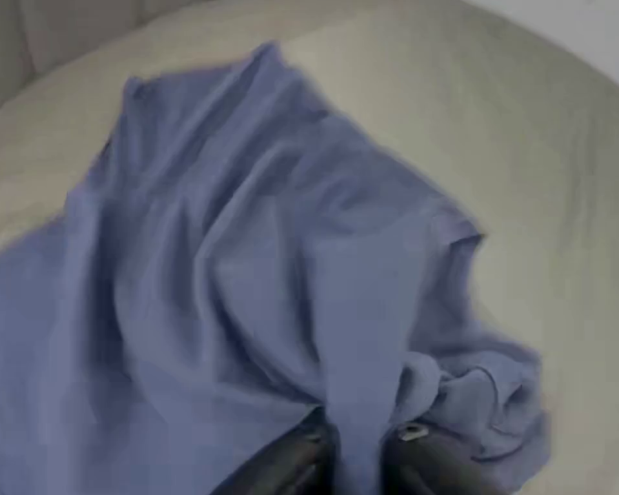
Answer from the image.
Point (x=169, y=211) and point (x=169, y=47): which of them is farther from the lens? Reply in plain English.
Looking at point (x=169, y=211) and point (x=169, y=47), the one further back is point (x=169, y=47).
Roughly how far is point (x=169, y=47) from point (x=600, y=399) in the actual scene? Reply in plain English.
In the real scene, point (x=169, y=47) and point (x=600, y=399) are separated by 512 mm, point to point.
Distance of point (x=153, y=103) from the lens? Reply in plain English.
In this image, the depth of point (x=153, y=103) is roughly 269 mm.
Please report the distance between the lens and point (x=343, y=457). Reply in plain English.
Point (x=343, y=457) appears at a camera distance of 89 mm.
How far is point (x=600, y=399) from me, looking through this camera? Reply in plain English.
The camera sees point (x=600, y=399) at a depth of 175 mm.
Who is nearer to the camera, point (x=133, y=191) or point (x=226, y=361)? Reply in plain English.
When point (x=133, y=191) and point (x=226, y=361) are compared by distance to the camera, the closer is point (x=226, y=361).
how far apart point (x=226, y=361) and point (x=153, y=103)
Reply in plain English.
The estimated distance from point (x=153, y=103) to point (x=226, y=361) is 221 mm.
